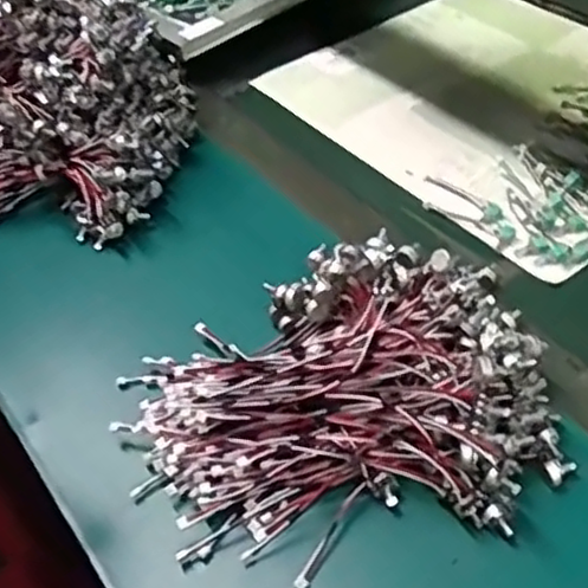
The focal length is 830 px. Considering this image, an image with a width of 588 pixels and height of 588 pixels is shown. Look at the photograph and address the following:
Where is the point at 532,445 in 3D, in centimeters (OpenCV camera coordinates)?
(15.3, 9.7, 53.0)

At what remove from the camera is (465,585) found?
0.50m

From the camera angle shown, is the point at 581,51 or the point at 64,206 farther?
the point at 581,51

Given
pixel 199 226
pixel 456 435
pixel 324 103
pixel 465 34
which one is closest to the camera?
pixel 456 435

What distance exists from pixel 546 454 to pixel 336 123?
16.36 inches

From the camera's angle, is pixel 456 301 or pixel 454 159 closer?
pixel 456 301

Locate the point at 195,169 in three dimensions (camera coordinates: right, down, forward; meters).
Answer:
(-0.094, -0.120, 0.804)

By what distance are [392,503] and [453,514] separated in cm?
3.9

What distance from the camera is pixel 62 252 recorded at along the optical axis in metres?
0.75

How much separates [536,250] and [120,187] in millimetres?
361

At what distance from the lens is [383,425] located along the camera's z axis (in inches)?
20.96

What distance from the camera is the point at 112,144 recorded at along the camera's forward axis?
2.386 feet

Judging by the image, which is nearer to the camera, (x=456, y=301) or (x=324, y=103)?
(x=456, y=301)

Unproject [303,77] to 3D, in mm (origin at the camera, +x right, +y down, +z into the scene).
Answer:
(10, -238, 908)

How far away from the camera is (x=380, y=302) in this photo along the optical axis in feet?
1.82

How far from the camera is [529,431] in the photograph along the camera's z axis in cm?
52.0

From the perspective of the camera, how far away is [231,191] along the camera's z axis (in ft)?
2.49

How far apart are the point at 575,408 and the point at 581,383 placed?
0.076 ft

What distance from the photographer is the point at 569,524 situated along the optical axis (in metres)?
0.51

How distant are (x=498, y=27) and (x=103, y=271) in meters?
0.55

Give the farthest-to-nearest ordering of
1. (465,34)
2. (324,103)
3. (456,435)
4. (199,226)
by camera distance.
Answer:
(465,34) > (324,103) > (199,226) > (456,435)

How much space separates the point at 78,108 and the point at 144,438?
32.6 cm

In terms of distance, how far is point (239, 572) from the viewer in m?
0.52
